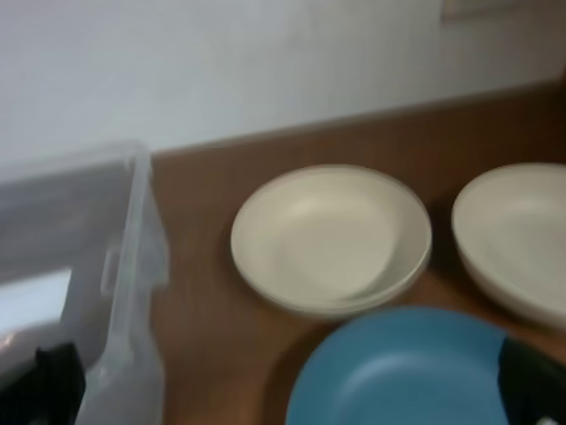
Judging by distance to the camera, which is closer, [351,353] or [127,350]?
[127,350]

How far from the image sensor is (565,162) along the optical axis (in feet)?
1.766

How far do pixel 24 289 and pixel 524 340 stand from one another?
52.3 centimetres

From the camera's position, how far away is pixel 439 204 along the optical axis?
1.656ft

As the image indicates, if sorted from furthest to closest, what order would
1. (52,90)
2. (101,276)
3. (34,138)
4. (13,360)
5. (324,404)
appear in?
1. (34,138)
2. (52,90)
3. (101,276)
4. (13,360)
5. (324,404)

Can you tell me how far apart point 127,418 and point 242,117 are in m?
0.463

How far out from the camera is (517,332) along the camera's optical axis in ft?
1.202

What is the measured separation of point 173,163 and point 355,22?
0.340 metres

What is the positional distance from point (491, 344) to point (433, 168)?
0.943 feet

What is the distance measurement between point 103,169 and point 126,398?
23.8 centimetres

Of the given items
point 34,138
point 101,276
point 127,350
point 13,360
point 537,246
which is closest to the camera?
point 127,350

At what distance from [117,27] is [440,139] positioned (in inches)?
18.85

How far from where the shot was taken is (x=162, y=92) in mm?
607

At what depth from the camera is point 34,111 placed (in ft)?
1.958

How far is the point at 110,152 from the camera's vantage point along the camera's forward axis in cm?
42.9

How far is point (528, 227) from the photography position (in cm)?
45.6

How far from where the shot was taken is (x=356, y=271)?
439 mm

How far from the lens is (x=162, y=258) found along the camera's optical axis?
18.10 inches

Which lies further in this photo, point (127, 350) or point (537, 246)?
point (537, 246)

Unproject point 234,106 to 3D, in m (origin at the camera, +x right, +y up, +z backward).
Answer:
(-0.075, 0.164, -0.637)

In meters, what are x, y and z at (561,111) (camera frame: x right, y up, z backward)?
(0.428, 0.155, -0.630)

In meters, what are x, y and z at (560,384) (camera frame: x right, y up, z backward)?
(0.049, -0.030, -0.072)

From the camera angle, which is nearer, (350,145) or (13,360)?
(13,360)
